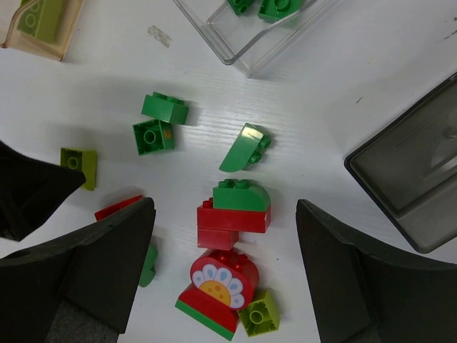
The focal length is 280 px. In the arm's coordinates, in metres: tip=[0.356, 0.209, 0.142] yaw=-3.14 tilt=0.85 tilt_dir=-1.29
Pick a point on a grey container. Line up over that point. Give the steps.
Grey container: at (414, 179)
Where the gripper would land: (269, 181)
Error right in the picture ≈ 0.123 m
Error up in the picture ≈ 0.007 m
Picture right, in the arm's axes = (cos(yaw), sin(yaw)) = (cos(-3.14), sin(-3.14)) = (-1.000, -0.002)
Picture up, in the arm's axes = (-sin(yaw), cos(yaw)) = (0.002, -1.000)
Move = error right × picture right + error up × picture up = 0.123 × (-1.000, -0.002) + 0.007 × (0.002, -1.000) = (-0.123, -0.007) m
New position = tip + move = (0.356, 0.209) + (-0.123, -0.007) = (0.233, 0.202) m
Length of the move = √((-0.123)² + (-0.007)²) = 0.123 m
Lined up before the move (within 0.02 m)? 0.123 ≥ 0.02, so no
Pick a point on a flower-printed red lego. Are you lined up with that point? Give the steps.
Flower-printed red lego: at (218, 286)
Where the gripper would land: (269, 181)
Error right in the picture ≈ -0.041 m
Error up in the picture ≈ -0.096 m
Picture right, in the arm's axes = (cos(yaw), sin(yaw)) = (cos(-3.14), sin(-3.14)) = (-1.000, -0.002)
Picture up, in the arm's axes = (-sin(yaw), cos(yaw)) = (0.002, -1.000)
Move = error right × picture right + error up × picture up = -0.041 × (-1.000, -0.002) + (-0.096) × (0.002, -1.000) = (0.041, 0.096) m
New position = tip + move = (0.356, 0.209) + (0.041, 0.096) = (0.397, 0.305) m
Length of the move = √(0.041² + 0.096²) = 0.104 m
Lined up (within 0.02 m)? 0.104 ≥ 0.02, so no
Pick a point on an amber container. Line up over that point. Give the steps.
Amber container: at (21, 39)
Where the gripper would land: (269, 181)
Error right in the picture ≈ -0.237 m
Error up in the picture ≈ 0.139 m
Picture right, in the arm's axes = (cos(yaw), sin(yaw)) = (cos(-3.14), sin(-3.14)) = (-1.000, -0.002)
Picture up, in the arm's axes = (-sin(yaw), cos(yaw)) = (0.002, -1.000)
Move = error right × picture right + error up × picture up = -0.237 × (-1.000, -0.002) + 0.139 × (0.002, -1.000) = (0.237, -0.139) m
New position = tip + move = (0.356, 0.209) + (0.237, -0.139) = (0.593, 0.070) m
Length of the move = √(0.237² + (-0.139)²) = 0.275 m
Lined up before the move (within 0.02 m)? 0.275 ≥ 0.02, so no
